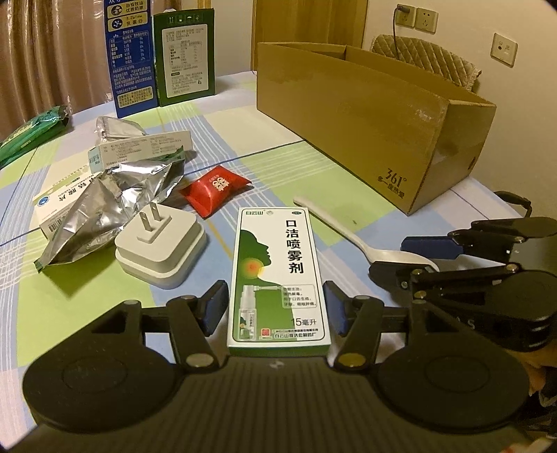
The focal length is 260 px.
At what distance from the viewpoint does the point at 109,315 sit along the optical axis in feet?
0.249

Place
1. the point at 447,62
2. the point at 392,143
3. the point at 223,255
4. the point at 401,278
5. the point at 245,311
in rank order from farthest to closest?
the point at 447,62 → the point at 392,143 → the point at 223,255 → the point at 401,278 → the point at 245,311

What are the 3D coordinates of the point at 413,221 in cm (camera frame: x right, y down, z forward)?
(14.4, -0.1, 24.6)

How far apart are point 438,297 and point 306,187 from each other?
0.190 metres

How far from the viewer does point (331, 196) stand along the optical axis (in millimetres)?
271

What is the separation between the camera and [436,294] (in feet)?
0.396

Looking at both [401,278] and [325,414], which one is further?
[401,278]

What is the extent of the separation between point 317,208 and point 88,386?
0.230 metres

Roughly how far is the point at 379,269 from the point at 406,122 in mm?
139

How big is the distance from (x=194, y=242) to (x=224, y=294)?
0.239 ft

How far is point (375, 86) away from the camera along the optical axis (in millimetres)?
219

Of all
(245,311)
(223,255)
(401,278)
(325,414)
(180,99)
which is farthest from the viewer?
(180,99)

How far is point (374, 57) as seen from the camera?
39.8 centimetres

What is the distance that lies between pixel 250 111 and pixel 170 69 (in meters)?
0.192

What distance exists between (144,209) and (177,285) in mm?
69

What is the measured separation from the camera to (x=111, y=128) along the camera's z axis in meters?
0.261

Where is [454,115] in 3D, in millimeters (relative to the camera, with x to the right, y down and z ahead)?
(159, -96, 178)

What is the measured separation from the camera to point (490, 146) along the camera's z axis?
1.966 ft

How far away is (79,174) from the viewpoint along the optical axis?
0.792ft

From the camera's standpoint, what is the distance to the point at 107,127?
25.9 centimetres

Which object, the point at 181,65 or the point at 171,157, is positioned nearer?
the point at 171,157

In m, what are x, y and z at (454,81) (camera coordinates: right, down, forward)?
(0.539, -0.428, 0.563)
